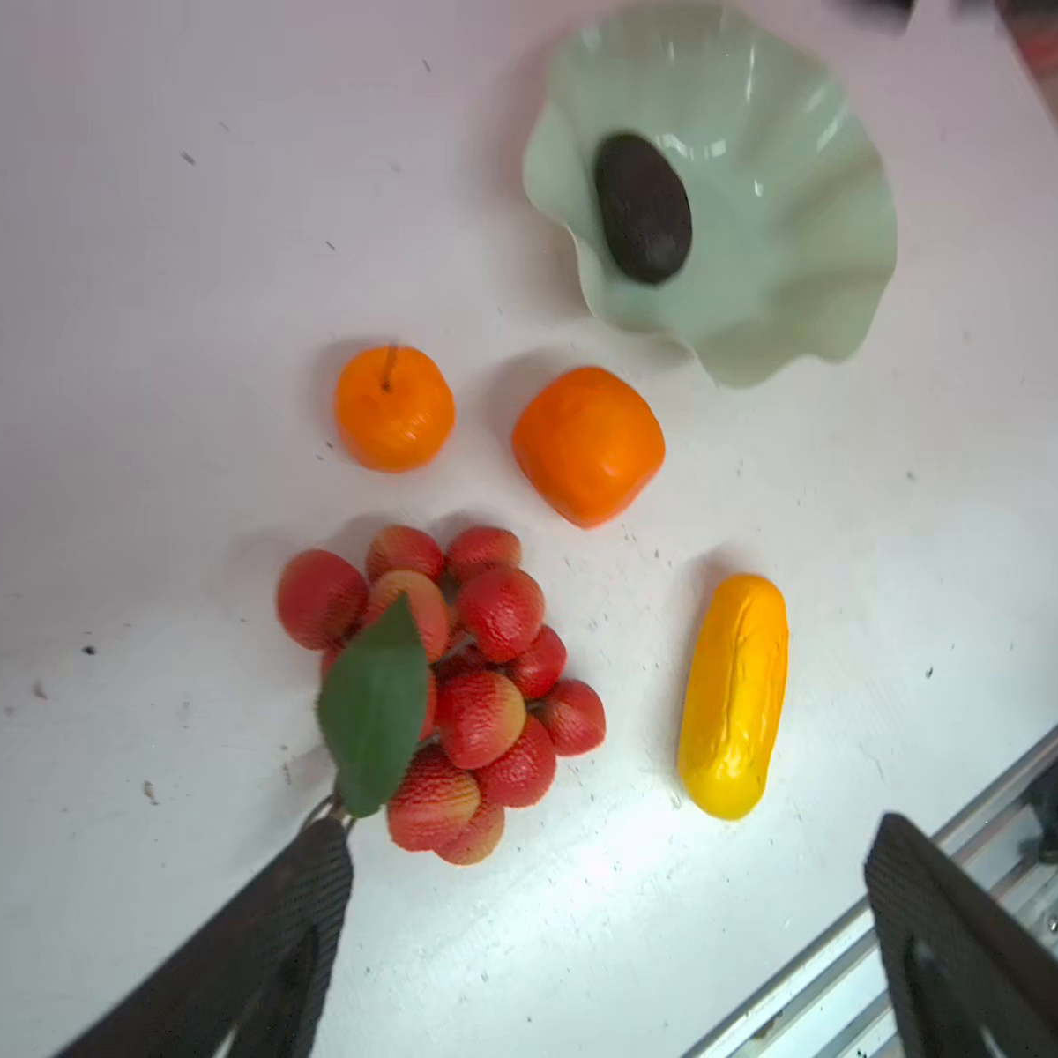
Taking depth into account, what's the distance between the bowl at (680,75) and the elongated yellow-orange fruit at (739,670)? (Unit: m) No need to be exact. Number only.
0.34

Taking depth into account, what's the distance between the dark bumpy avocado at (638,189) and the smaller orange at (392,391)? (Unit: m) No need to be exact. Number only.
0.18

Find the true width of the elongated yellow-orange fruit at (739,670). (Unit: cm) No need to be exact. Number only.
5

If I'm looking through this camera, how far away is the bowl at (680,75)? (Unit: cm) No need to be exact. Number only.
37

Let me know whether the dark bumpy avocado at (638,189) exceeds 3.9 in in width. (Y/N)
N

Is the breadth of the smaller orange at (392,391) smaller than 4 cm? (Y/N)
N

